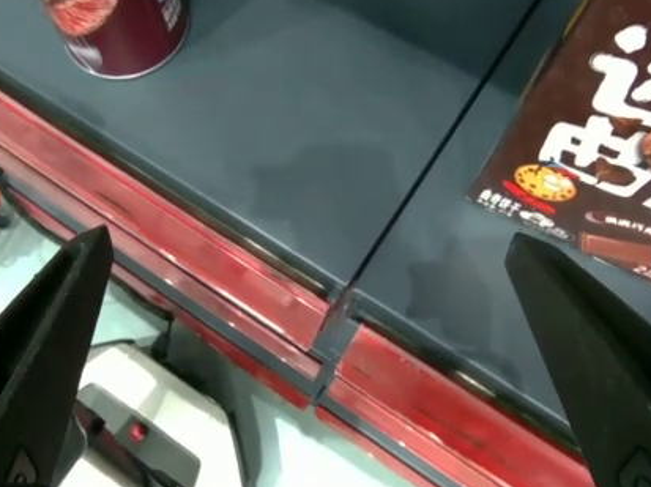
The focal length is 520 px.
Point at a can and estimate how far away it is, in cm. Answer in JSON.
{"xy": [119, 16], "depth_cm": 22.6}
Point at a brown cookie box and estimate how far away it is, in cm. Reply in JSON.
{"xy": [648, 118], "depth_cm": 16.1}
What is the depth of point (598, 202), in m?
0.201
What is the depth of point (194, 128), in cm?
25.3
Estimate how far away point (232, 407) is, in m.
1.034
